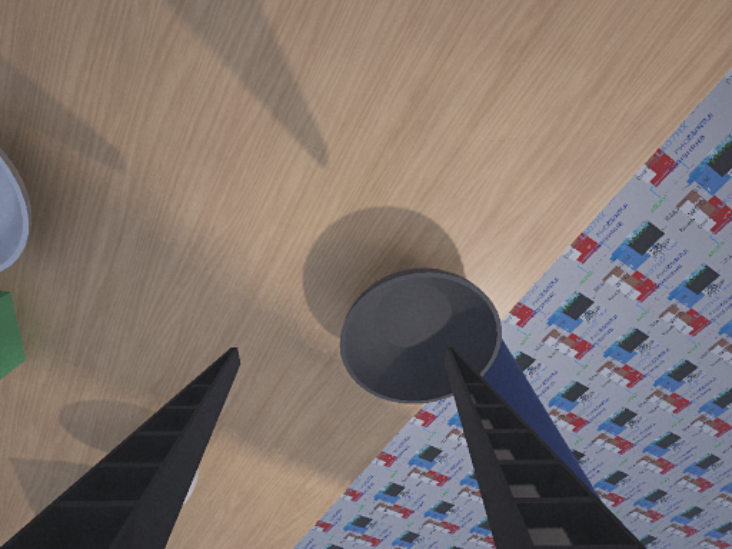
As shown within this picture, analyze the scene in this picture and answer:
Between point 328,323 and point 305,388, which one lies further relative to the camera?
point 305,388

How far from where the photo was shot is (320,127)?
207mm

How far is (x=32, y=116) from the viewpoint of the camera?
0.20m

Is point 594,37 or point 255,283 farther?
point 255,283

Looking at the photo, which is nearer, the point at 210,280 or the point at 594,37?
the point at 594,37

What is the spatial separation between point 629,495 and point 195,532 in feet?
7.17

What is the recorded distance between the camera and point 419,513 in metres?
1.77

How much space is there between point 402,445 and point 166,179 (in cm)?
157.3

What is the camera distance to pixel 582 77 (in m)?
0.20

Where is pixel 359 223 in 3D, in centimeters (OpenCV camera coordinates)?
(-0.4, -3.4, 23.4)

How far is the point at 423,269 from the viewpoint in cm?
21.6

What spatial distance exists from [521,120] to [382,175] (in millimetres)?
87

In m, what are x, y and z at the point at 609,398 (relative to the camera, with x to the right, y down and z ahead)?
(1.000, 0.507, 1.448)

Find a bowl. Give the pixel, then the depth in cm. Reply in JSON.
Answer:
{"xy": [418, 333], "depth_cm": 27.0}

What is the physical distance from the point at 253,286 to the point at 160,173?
0.299ft

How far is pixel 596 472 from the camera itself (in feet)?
5.46

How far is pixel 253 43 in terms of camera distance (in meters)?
0.19

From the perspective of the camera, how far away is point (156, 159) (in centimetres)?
21.2
